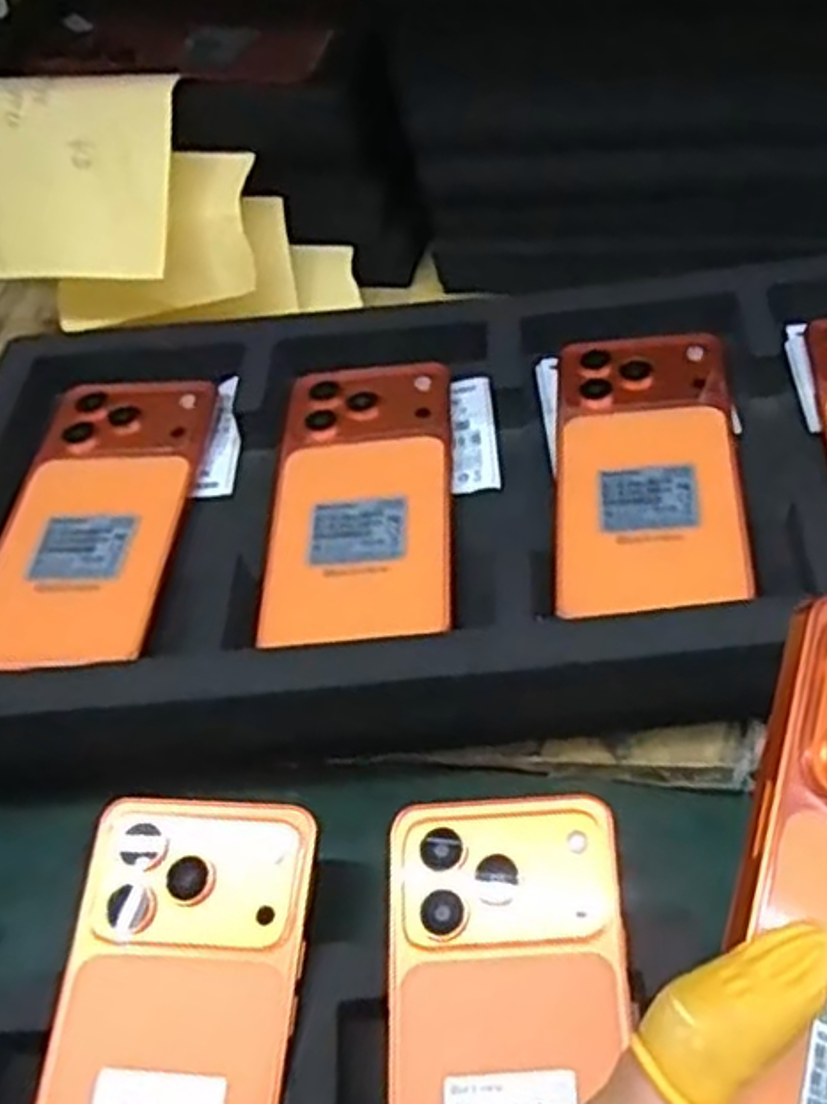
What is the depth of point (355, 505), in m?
0.453
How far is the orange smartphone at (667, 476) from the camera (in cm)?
45.5
